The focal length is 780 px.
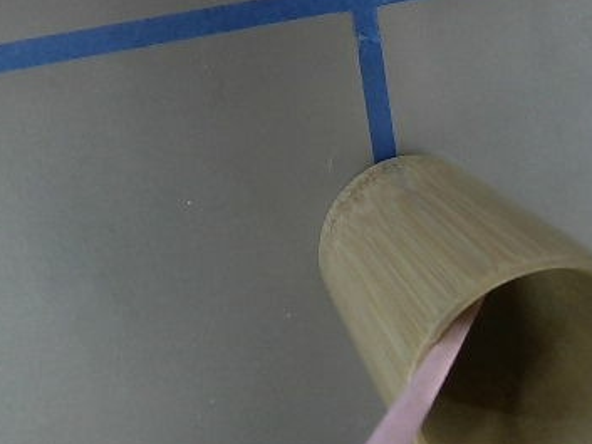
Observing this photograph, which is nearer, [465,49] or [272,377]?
[465,49]

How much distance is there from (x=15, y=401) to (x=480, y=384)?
7.47 inches

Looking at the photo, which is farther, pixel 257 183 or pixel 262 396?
pixel 262 396

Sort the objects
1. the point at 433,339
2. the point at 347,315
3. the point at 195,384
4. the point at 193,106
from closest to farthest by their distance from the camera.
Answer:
the point at 433,339, the point at 347,315, the point at 193,106, the point at 195,384

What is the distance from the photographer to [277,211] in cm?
32.4

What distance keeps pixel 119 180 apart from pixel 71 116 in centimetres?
3.0

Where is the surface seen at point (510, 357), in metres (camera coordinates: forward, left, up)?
(0.296, -0.082, -0.052)

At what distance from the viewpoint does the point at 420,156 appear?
12.76 inches

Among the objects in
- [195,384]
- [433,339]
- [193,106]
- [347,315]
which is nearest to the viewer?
[433,339]

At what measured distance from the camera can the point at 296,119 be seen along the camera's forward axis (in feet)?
1.03

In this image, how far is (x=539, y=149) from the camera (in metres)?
0.33

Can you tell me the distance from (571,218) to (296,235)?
0.12 metres

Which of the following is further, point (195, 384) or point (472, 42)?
point (195, 384)

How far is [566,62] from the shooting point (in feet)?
1.06

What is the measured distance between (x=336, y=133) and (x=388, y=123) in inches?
0.87

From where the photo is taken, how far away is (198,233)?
322 millimetres

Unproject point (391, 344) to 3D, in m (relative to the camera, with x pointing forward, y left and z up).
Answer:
(0.226, -0.028, -0.035)

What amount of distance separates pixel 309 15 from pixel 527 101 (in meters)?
0.10

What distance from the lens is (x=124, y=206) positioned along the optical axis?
314 millimetres

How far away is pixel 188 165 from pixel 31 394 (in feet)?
0.39

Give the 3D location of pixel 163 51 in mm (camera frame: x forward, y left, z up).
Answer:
(298, 50, 65)

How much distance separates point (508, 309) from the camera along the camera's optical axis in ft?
1.02

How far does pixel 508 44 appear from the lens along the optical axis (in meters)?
0.32
